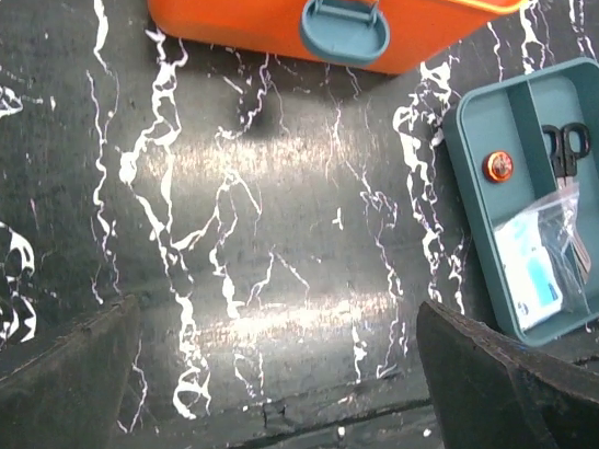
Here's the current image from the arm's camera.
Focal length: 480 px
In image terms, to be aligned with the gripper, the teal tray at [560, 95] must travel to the left.
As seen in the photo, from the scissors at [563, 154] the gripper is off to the left.
